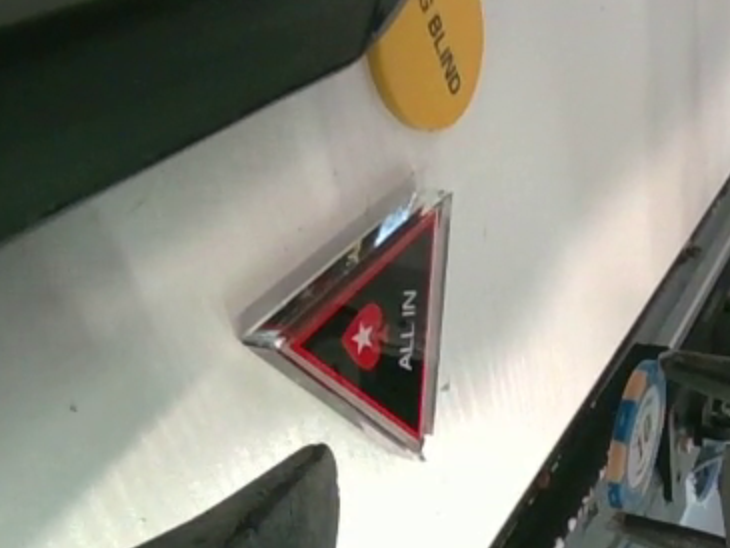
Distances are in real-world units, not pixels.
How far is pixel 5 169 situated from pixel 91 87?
16 mm

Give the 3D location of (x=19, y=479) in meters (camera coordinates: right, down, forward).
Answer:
(-0.052, 0.032, 0.142)

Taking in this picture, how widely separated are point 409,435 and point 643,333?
21.4 cm

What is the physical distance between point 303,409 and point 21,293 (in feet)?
0.23

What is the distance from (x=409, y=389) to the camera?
0.21 m

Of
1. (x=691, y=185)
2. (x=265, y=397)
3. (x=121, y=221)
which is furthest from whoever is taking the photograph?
(x=691, y=185)

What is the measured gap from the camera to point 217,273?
6.73 inches

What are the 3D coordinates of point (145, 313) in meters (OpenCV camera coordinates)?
(-0.037, 0.007, 0.158)

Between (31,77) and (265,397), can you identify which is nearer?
(31,77)

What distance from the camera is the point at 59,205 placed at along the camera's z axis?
0.12m

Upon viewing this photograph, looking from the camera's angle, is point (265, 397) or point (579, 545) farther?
point (579, 545)

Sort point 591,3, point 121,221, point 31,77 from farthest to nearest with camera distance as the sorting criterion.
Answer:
1. point 591,3
2. point 121,221
3. point 31,77

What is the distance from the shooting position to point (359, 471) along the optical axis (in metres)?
0.21

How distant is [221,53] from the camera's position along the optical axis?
0.14 meters

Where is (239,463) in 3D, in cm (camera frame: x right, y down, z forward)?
(-2.5, 3.9, 18.0)

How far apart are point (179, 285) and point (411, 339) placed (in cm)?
6.7

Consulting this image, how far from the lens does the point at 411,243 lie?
0.688 ft

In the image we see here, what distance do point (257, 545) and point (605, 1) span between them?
261 millimetres

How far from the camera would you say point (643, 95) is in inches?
13.95

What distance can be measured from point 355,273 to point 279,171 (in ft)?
0.09

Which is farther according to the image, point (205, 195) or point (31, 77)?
point (205, 195)

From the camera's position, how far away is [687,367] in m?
0.20

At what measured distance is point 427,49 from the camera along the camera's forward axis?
21.5cm
